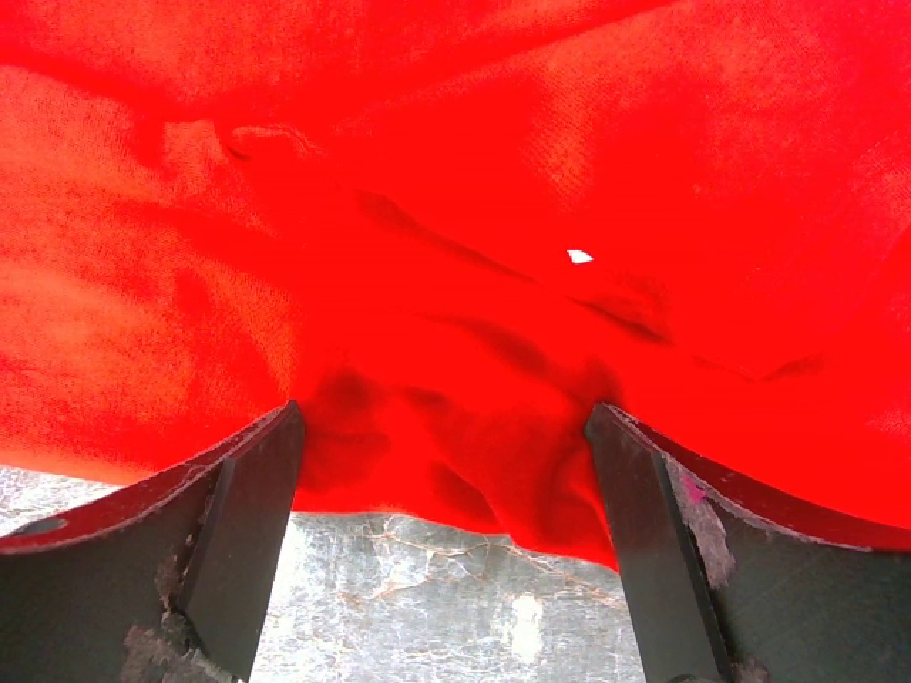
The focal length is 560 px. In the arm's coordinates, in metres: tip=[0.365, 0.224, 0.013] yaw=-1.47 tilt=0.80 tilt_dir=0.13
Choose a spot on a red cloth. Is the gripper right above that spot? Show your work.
Red cloth: pixel (315, 202)
Going straight down, the gripper lands at: (445, 420)
Gap right in the image ≈ -0.032 m
Gap up in the image ≈ 0.058 m
Image right, in the arm's axes = (cos(yaw), sin(yaw)) = (cos(-1.47), sin(-1.47)) = (0.101, -0.995)
Image up, in the arm's axes = (-sin(yaw), cos(yaw)) = (0.995, 0.101)
Move = gap right * image right + gap up * image up = -0.032 * (0.101, -0.995) + 0.058 * (0.995, 0.101) = (0.054, 0.038) m
Target = tip + move = (0.365, 0.224) + (0.054, 0.038) = (0.419, 0.262) m
Distance to move = sqrt(0.054^2 + 0.038^2) = 0.066 m
Lined up (within 0.02 m)? 0.066 >= 0.02, so no
